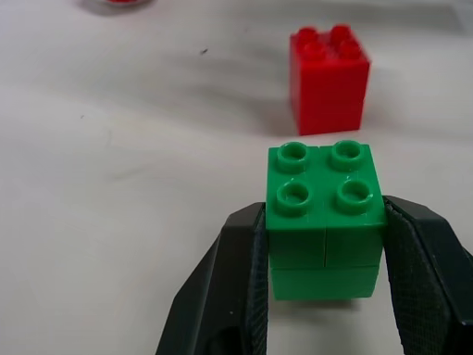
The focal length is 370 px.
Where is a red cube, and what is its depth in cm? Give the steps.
Position in the image: (329, 63)
Endpoints: (329, 31), (329, 132)
Span in the image = 132 - 31 = 101 px
Physical span ≈ 4.5 cm
Distance from the camera = focal length · physical span / span in the image = 370 · 4.5 / 101 = 16.5 cm
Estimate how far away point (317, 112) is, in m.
0.16
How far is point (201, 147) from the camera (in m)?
0.16
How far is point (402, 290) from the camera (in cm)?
8.5
